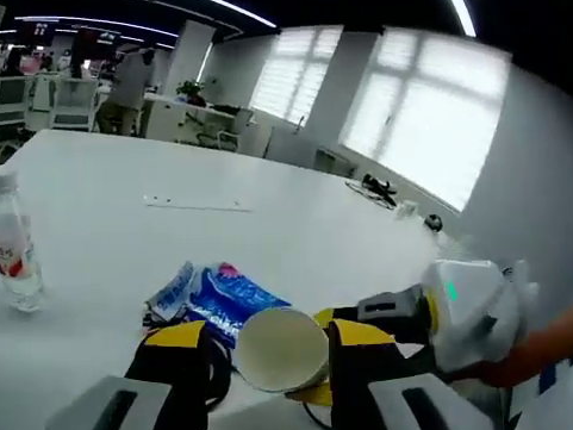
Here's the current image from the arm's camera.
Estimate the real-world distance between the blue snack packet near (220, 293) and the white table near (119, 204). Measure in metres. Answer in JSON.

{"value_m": 0.332}

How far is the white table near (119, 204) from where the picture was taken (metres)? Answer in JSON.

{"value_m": 0.460}

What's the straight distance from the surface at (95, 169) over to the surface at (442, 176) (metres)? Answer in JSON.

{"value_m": 2.628}

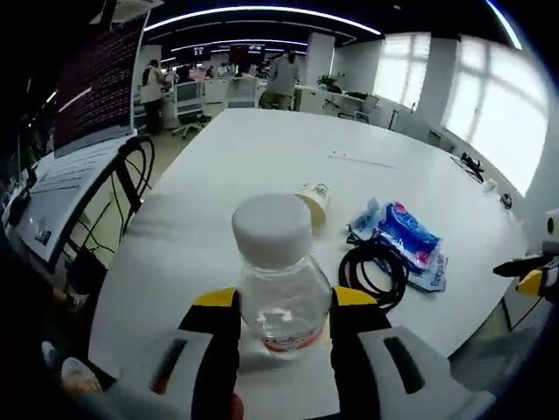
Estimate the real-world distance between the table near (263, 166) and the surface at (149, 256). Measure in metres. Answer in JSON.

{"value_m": 0.329}

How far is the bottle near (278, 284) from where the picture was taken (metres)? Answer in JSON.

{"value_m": 0.073}

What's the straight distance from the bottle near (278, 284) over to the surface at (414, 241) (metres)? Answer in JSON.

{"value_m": 0.310}

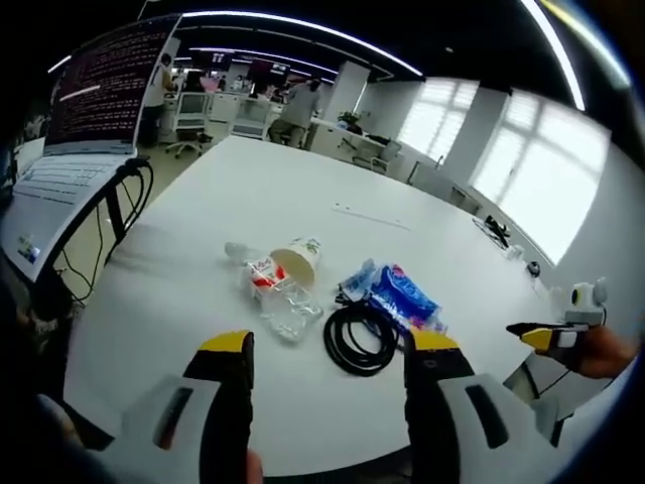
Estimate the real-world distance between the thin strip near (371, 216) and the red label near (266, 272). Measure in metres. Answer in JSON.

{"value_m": 0.463}

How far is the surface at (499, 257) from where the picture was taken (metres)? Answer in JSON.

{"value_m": 0.932}

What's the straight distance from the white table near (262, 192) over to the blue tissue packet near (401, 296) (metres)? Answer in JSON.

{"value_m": 0.432}

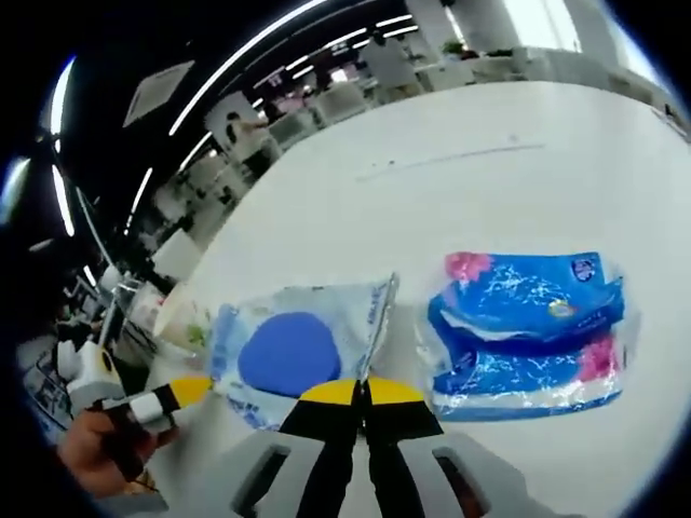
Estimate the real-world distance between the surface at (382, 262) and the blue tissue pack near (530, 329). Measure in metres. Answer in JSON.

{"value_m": 0.137}

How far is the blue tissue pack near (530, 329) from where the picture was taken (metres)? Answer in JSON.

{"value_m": 0.091}

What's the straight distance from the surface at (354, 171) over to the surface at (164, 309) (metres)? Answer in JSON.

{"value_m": 0.361}

